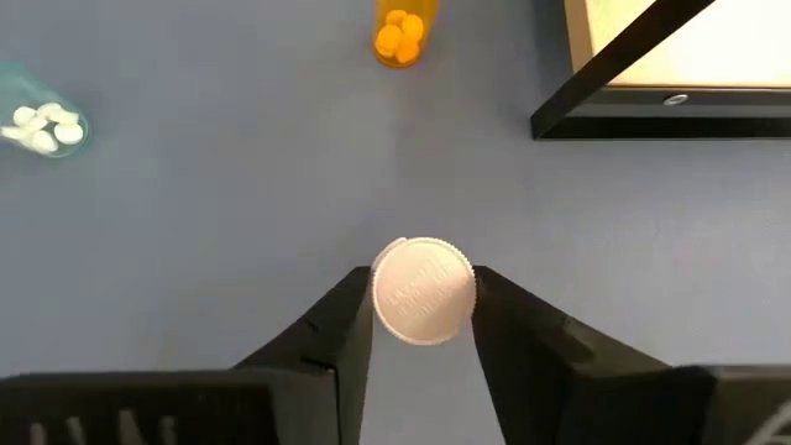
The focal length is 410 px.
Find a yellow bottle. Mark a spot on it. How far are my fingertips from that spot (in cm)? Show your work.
Where the fingertips would meet: pixel (432, 289), depth ≈ 10.9 cm
Yellow bottle: pixel (402, 22), depth ≈ 15.0 cm
Ahead = object depth - fingertip depth = 15.0 - 10.9 = 4.1 cm
Right of the fingertips ≈ -0.7 cm
Down from the fingertips ≈ -9.2 cm
Straight-line distance = √(ahead² + right² + down²) = √(4.1² + (-0.7)² + (-9.2)²) = 10.1 cm
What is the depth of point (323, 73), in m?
0.171
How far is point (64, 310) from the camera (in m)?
0.145
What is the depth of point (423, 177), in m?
0.168
